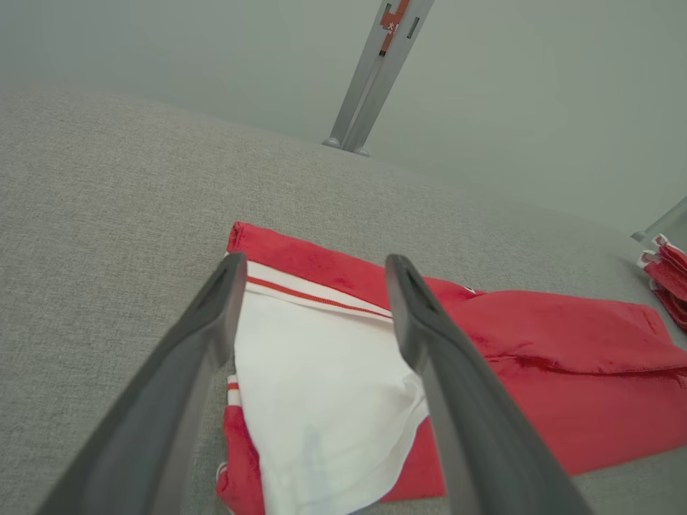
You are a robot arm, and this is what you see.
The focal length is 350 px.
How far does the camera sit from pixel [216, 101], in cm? ~64.8 cm.
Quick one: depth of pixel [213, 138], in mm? ~348 mm.
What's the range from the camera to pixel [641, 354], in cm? ~33.1 cm.
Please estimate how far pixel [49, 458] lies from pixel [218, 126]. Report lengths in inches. ~13.2 in.
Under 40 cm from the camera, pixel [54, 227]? Yes.
